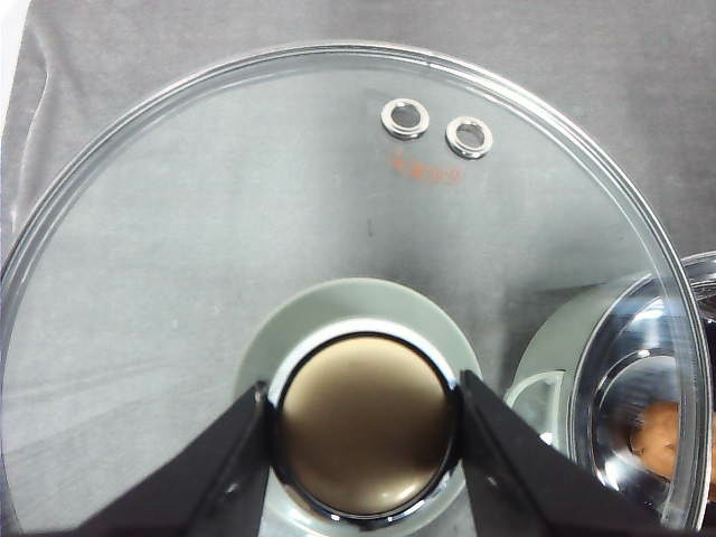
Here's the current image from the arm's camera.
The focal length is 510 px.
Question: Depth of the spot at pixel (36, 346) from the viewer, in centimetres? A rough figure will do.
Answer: It's roughly 44 cm from the lens.

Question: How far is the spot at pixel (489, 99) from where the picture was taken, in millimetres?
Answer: It's 175 mm away.

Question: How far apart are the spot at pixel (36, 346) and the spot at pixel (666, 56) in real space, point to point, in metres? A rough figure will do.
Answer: My estimate is 0.66 m.

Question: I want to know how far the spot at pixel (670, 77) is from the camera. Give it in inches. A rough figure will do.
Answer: It's roughly 20 in from the lens.

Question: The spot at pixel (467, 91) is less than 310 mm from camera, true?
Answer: Yes

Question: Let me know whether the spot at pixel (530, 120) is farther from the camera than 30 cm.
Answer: No

